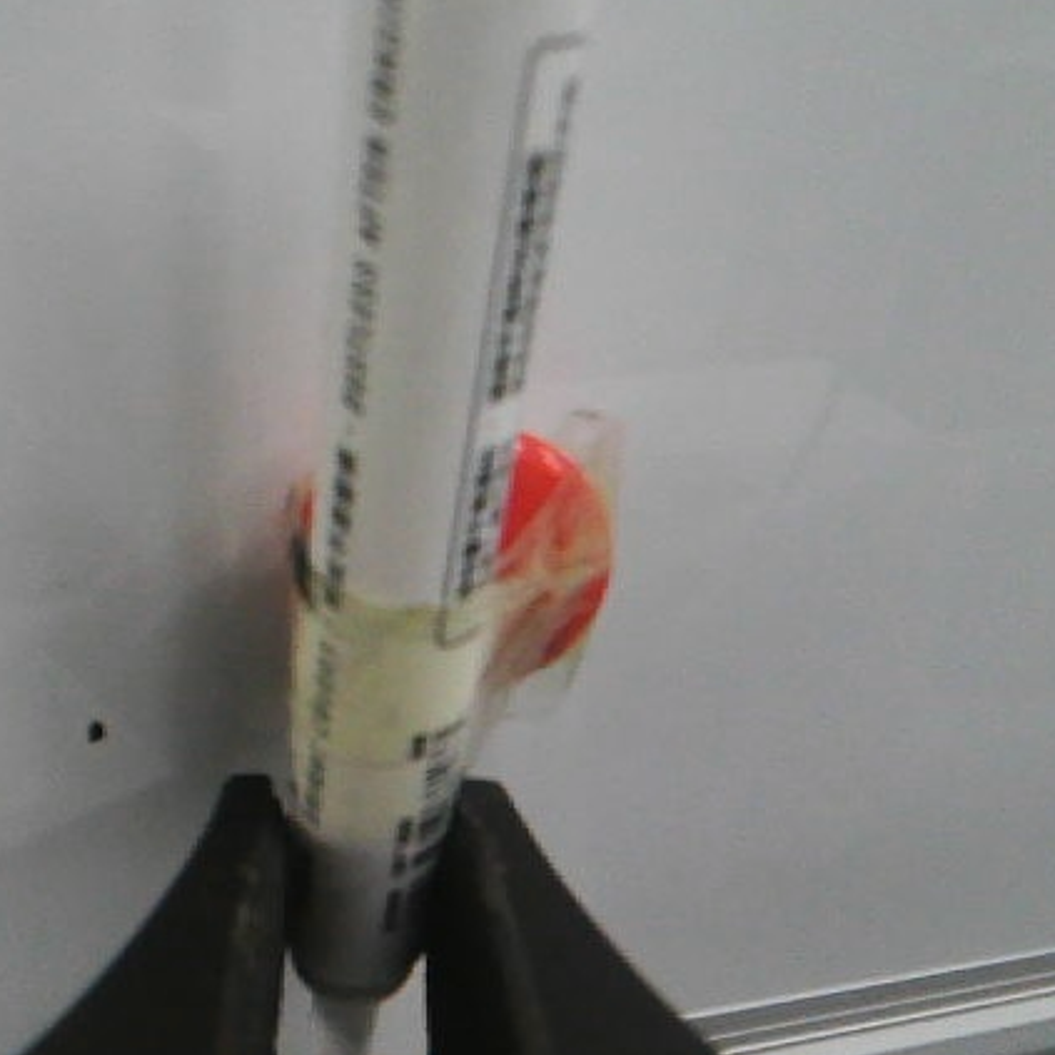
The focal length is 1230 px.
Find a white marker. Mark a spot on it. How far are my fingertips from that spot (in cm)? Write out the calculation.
Where the fingertips would meet: at (363, 868), depth ~ 11.6 cm
White marker: at (462, 88), depth ~ 7.1 cm
Forward = object depth - fingertip depth = 7.1 - 11.6 = -4.5 cm
Right of the fingertips ~ 0.6 cm
Down from the fingertips ~ -5.8 cm
Distance = sqrt(forward**2 + right**2 + down**2) = sqrt((-4.5)**2 + 0.6**2 + (-5.8)**2) = 7.4 cm
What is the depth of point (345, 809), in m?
0.099
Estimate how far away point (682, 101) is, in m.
0.108
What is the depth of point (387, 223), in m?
0.076
